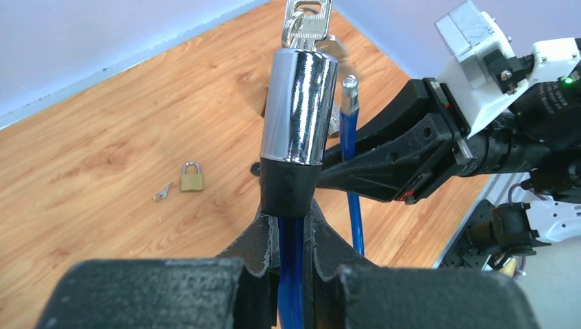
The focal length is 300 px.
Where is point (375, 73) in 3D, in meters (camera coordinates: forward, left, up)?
(0.755, -0.203, 0.239)

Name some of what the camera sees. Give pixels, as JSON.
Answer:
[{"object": "cable lock", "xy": [299, 103]}]

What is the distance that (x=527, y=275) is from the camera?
2.033 ft

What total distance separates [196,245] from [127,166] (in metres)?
0.19

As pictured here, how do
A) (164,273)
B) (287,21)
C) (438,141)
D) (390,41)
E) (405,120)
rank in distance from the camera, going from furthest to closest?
1. (390,41)
2. (405,120)
3. (438,141)
4. (287,21)
5. (164,273)

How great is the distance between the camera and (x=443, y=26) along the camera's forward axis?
0.19 meters

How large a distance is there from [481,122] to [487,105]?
0.01m

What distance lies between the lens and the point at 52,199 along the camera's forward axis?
0.47 meters

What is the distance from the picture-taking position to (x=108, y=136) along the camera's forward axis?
53.5 centimetres

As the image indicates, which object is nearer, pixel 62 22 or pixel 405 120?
pixel 405 120

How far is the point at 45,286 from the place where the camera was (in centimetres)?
42.6

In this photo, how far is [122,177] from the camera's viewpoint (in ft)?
1.68

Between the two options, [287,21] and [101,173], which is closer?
[287,21]

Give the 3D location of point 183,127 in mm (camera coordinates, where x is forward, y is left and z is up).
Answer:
(576, 219, 77)

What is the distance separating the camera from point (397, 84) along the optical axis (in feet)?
2.49

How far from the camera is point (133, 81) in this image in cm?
59.0

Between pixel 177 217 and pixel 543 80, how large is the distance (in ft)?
1.65

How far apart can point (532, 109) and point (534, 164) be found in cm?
6.3
